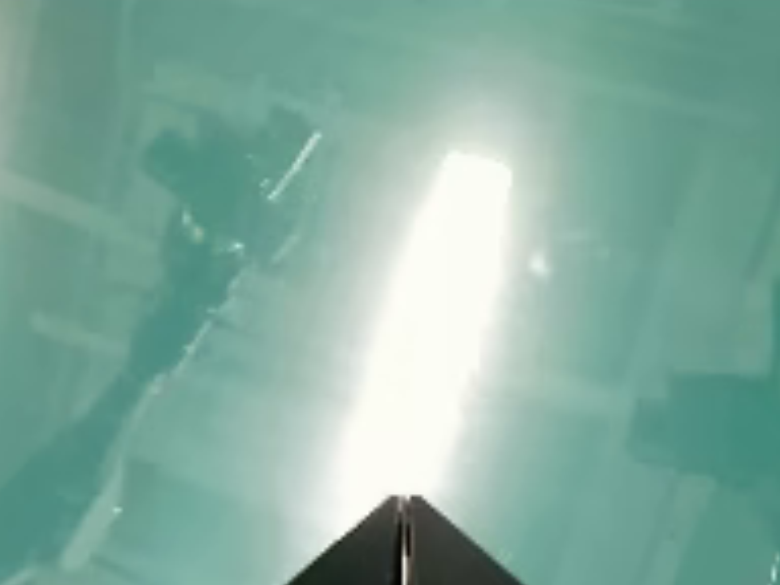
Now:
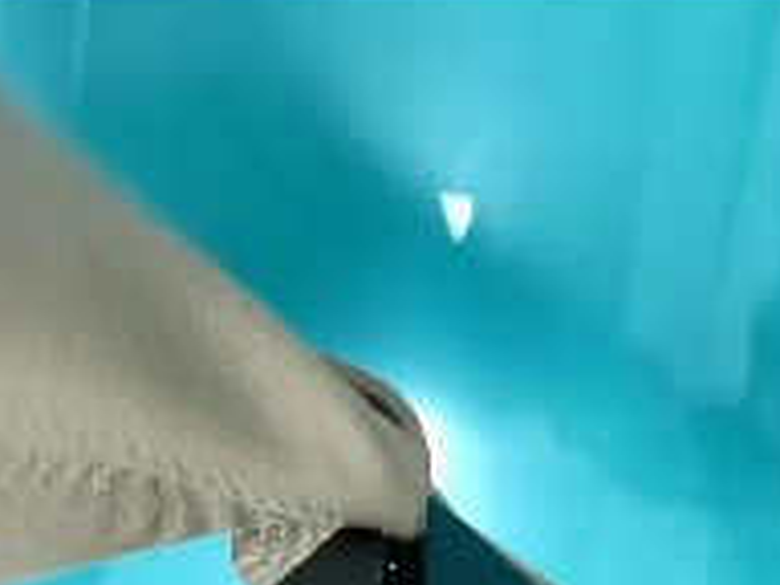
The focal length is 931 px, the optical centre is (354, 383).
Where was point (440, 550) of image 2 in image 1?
on the gripper
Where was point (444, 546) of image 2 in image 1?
on the gripper
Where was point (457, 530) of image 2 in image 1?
on the gripper
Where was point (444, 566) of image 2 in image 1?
on the gripper
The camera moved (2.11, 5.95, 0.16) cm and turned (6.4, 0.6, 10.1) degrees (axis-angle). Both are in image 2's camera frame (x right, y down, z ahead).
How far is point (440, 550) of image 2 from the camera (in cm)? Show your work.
In image 1: it moves with the camera, so can't triangulate
Estimated depth ≈ 14.2 cm
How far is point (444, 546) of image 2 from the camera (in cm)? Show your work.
In image 1: it moves with the camera, so can't triangulate
Estimated depth ≈ 14.4 cm
